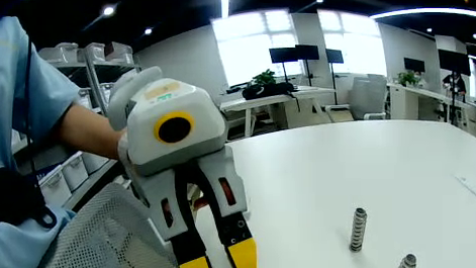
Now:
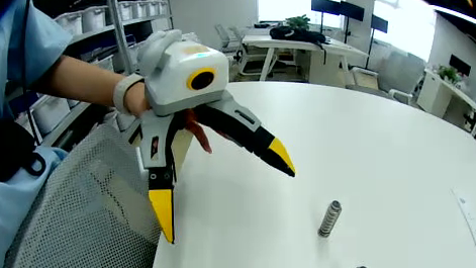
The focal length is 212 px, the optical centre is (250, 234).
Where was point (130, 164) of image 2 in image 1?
[147, 226]
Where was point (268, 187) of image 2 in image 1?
[287, 223]
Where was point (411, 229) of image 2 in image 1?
[432, 216]
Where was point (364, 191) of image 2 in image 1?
[377, 200]
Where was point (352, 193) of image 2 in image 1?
[367, 205]
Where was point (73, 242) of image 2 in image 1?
out of view
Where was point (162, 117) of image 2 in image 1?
moved
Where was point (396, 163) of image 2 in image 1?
[395, 168]
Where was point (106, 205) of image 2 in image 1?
[124, 267]
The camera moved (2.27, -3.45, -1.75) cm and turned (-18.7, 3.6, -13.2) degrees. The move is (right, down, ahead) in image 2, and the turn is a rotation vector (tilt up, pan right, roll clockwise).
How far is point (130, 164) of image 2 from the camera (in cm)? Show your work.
Same point in image 1: (147, 226)
Lens distortion: too large to triangulate
Depth by eye ≈ 26.4 cm
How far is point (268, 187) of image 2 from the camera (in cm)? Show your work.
Same point in image 1: (287, 223)
Lens distortion: small
Corrected for the turn = (287, 223) rotated by (18.7, -3.6, 13.2) degrees = (285, 159)
Disparity in y = 159 - 187 = -28 px
Pixels from centre = 159 - 234 = -75 px
Depth = (focal length * move down - pixels from centre * move ahead) / disparity = (212 * (-3.45) - (-75) * (-1.75)) / (-28) = (-731.4 - 131.25) / (-28) = -862.65 / (-28) = 30.8 cm
